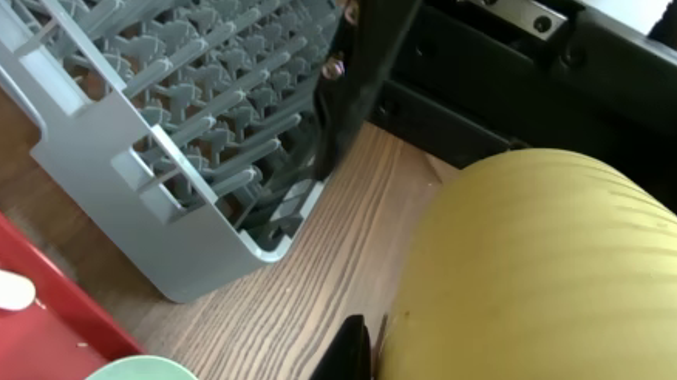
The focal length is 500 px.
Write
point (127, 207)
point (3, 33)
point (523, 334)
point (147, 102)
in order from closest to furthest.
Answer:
point (523, 334) < point (3, 33) < point (127, 207) < point (147, 102)

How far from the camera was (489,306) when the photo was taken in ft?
0.199

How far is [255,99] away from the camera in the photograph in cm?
58.0

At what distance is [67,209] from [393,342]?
1.212 feet

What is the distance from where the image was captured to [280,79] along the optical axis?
614 millimetres

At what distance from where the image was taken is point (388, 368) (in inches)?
2.79

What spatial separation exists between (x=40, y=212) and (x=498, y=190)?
1.199ft

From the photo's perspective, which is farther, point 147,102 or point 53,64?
point 147,102

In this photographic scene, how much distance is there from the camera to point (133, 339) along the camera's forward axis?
1.276ft

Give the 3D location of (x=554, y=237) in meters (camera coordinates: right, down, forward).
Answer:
(0.030, 0.007, 0.068)

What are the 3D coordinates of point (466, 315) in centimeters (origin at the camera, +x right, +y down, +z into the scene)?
(1.6, 1.6, 6.2)

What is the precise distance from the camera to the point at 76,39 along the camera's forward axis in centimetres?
31.4

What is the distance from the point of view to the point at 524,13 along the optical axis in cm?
15.4

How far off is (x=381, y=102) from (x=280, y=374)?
0.380 metres

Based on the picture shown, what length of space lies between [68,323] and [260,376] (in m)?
0.177

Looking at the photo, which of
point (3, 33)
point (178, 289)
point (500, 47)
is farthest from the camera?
point (178, 289)

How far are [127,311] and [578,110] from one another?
35.2 centimetres

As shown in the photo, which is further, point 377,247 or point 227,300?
point 377,247

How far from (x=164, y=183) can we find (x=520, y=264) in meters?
0.344

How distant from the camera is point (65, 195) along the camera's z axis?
385mm

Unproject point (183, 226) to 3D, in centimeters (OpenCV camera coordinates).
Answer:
(-11.0, 2.5, 37.2)

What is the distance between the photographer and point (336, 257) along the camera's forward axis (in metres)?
0.623

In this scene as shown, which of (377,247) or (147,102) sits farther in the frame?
(377,247)
